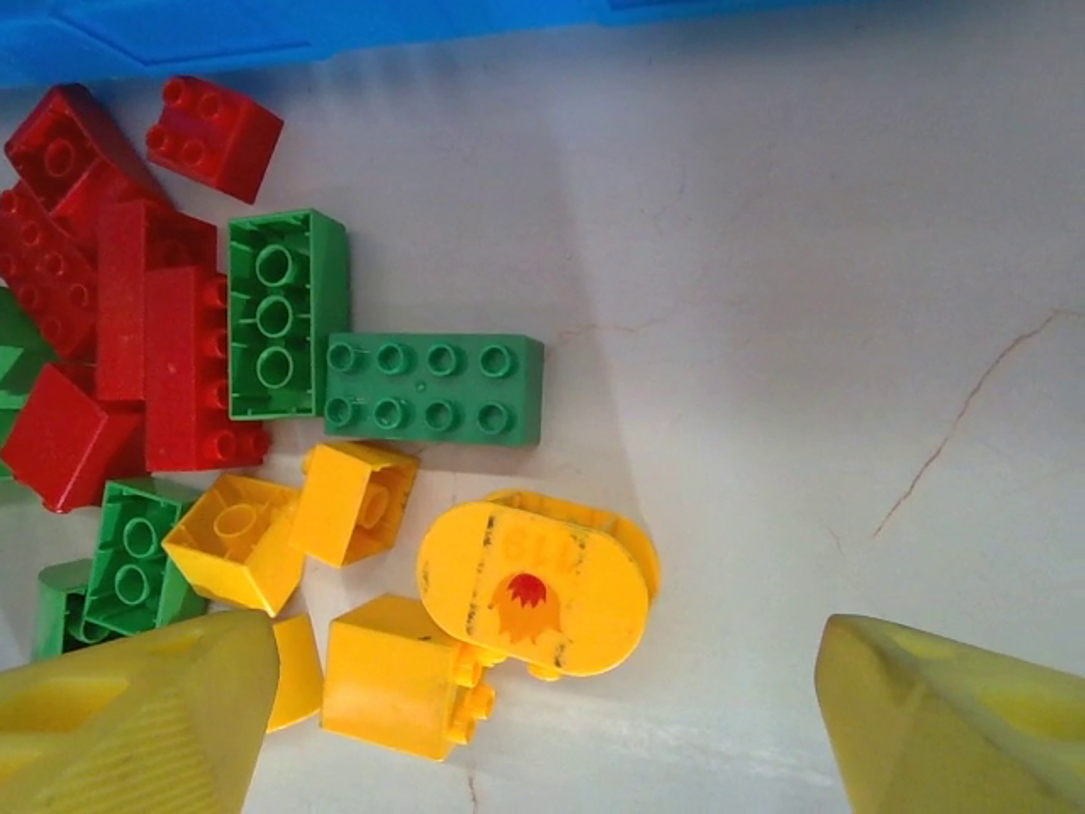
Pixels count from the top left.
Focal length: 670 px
Prompt: If the photo were cut along a vertical line running between the yellow brick at pixel (228, 546) and the yellow lego at pixel (404, 687), which piece would hold the yellow lego at pixel (404, 687), the right or left one?
Response: right

Prompt: Would it be wrong to deny that the yellow brick at pixel (228, 546) is to the right of the green brick at pixel (458, 389), from the camera's perspective?
Response: no

Prompt: After a quarter turn clockwise of the image, which of the green brick at pixel (458, 389) or the yellow lego at pixel (404, 687) lies closer to the right edge?
Response: the green brick

Prompt: If you read the image row by row starting at the bottom edge, which of the yellow lego at pixel (404, 687) or the yellow brick at pixel (228, 546) comes up first?
Response: the yellow lego

Prompt: If a waterline drawn on the image rose steadily from its bottom edge, which of the yellow brick at pixel (228, 546) or the green brick at pixel (458, 389) would it reach last?
Response: the green brick

